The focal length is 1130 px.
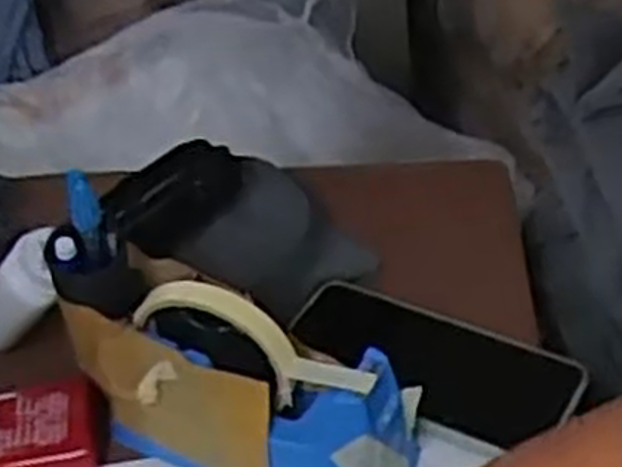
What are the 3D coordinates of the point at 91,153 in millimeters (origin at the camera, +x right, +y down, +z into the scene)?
(-176, -64, 900)

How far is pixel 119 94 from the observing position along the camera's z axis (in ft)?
3.064

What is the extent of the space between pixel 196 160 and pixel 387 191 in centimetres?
13.8

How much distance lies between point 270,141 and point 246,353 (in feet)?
1.298

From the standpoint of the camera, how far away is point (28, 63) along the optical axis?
1.854 meters

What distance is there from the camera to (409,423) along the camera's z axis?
1.938 ft

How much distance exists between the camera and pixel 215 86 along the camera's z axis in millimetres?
921

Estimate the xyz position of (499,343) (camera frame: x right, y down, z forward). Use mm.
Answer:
(108, 63, 644)

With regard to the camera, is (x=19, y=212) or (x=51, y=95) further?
(x=51, y=95)

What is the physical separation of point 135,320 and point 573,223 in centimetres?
33.1

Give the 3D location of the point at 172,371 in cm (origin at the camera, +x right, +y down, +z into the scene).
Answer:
(-6.9, 6.9, 56.2)

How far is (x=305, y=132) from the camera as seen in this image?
3.098ft

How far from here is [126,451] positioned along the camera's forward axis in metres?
0.613

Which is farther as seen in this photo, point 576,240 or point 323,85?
point 323,85

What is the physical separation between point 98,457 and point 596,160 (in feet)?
1.250

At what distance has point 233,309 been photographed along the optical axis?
0.547m

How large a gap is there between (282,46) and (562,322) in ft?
1.407

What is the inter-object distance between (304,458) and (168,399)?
0.075 metres

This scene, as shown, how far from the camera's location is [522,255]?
0.742 metres

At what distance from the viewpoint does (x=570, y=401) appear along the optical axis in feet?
1.998
